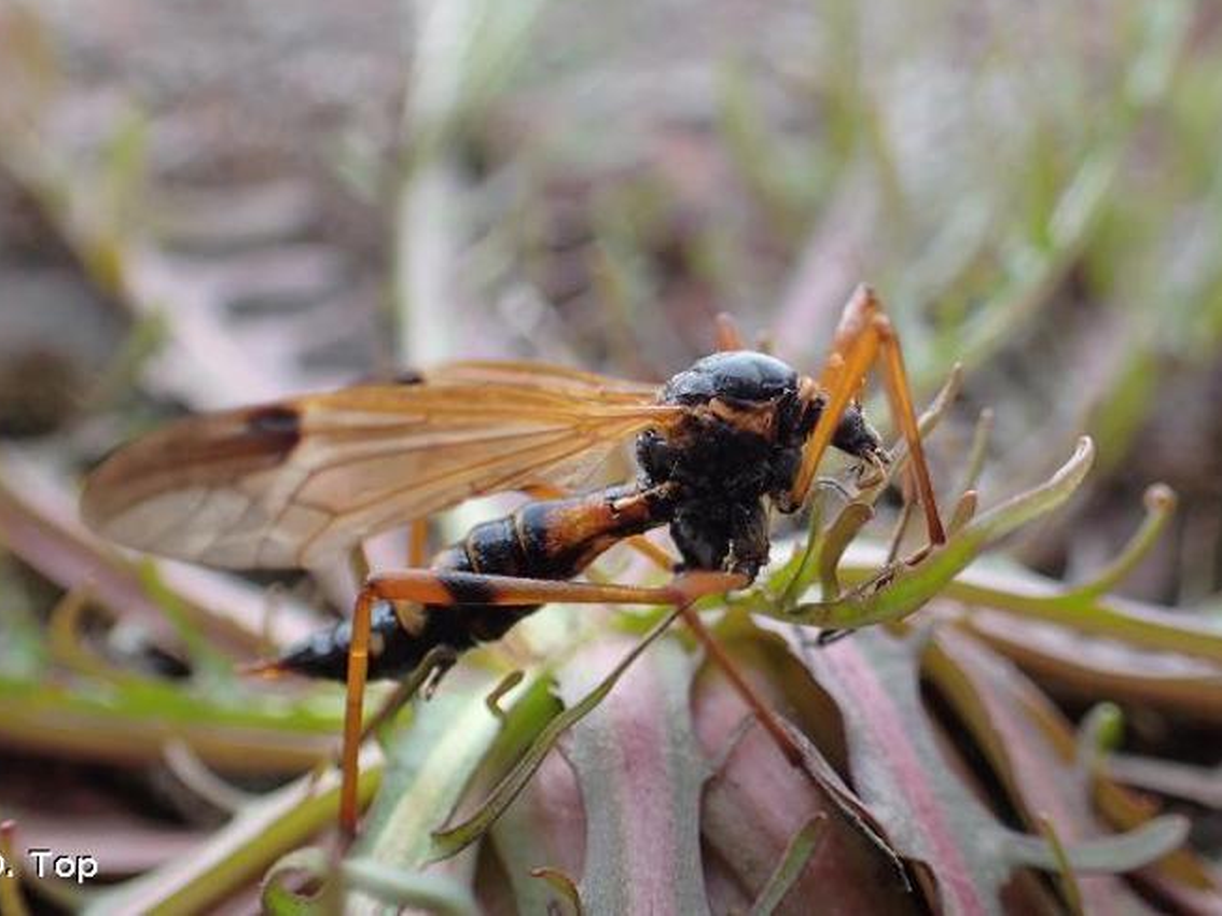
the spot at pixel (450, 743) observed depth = 66 mm
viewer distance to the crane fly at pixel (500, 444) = 70 mm
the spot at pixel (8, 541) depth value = 89 mm
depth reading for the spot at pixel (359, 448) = 69 mm
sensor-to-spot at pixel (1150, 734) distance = 82 mm
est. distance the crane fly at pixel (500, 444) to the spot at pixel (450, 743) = 9 mm
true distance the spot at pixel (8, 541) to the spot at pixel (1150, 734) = 41 mm
